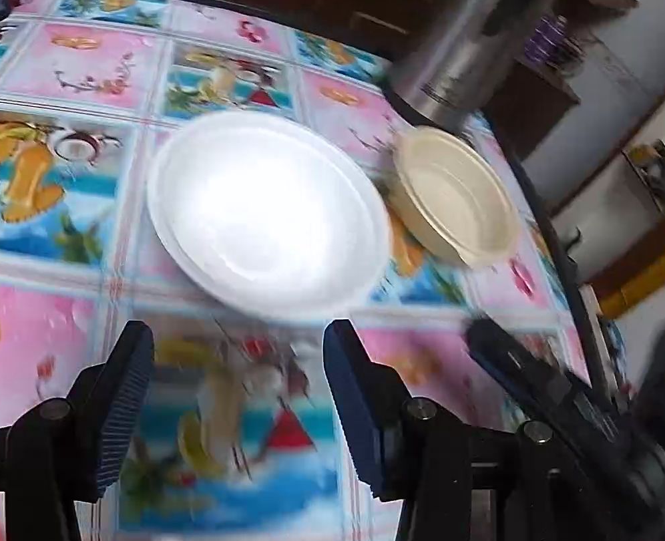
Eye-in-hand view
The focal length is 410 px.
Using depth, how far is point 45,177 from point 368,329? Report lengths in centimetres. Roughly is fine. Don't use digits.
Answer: twenty-five centimetres
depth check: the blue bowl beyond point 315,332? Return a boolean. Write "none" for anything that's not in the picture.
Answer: none
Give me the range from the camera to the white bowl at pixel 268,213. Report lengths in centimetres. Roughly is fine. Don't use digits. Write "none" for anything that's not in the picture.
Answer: twenty-eight centimetres
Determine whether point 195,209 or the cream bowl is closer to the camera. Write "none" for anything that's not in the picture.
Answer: point 195,209
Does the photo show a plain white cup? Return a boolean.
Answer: false
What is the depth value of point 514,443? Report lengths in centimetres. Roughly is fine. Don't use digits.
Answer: eight centimetres
